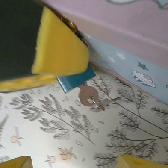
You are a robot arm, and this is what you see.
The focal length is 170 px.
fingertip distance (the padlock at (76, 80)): 5.0 cm.
